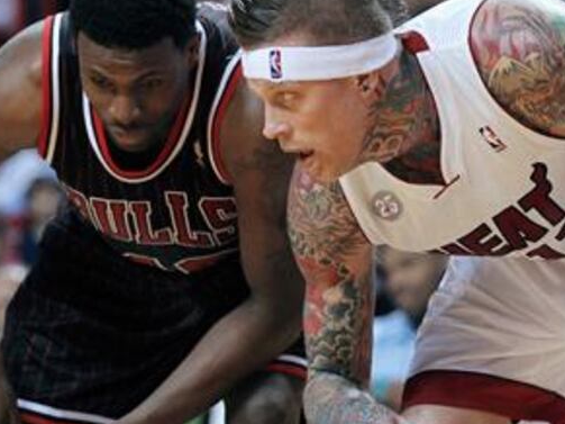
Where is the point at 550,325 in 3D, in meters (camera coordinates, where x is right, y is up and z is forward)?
(0.69, -0.29, 11.26)

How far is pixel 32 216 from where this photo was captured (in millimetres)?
22098

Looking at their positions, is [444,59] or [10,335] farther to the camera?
[10,335]

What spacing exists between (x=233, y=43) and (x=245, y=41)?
4.29 ft

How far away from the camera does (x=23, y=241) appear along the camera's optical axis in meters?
22.4

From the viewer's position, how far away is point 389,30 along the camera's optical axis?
9998 millimetres

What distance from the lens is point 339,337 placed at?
423 inches

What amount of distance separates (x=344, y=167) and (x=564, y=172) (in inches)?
26.6

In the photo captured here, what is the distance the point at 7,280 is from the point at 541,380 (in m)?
5.59

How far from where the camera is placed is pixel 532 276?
1126 centimetres

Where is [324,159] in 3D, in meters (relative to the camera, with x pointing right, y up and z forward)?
(0.09, 0.12, 9.89)

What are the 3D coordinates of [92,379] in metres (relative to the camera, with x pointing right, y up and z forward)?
(-0.53, -0.47, 12.18)

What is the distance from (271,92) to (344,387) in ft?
3.32

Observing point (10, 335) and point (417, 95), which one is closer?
point (417, 95)

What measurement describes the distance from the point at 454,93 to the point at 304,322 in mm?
1070

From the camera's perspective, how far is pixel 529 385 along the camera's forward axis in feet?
37.5

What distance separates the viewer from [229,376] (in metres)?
11.3

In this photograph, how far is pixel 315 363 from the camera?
10796mm

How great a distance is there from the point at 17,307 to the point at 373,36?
9.38 feet

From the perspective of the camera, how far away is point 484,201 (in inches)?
410
